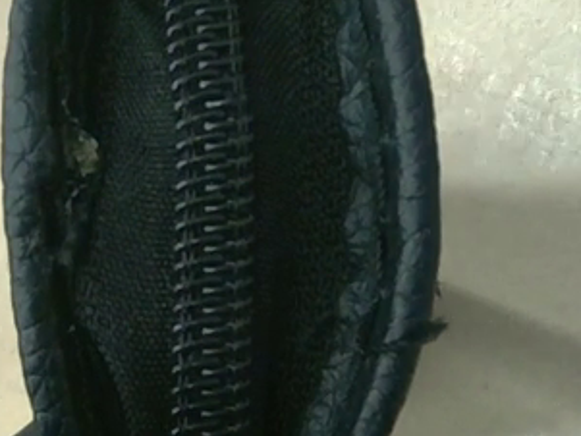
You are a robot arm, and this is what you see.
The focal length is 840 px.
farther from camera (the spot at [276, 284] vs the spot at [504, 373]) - the spot at [504, 373]
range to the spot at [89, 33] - 7.1 cm
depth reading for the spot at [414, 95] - 6.8 cm
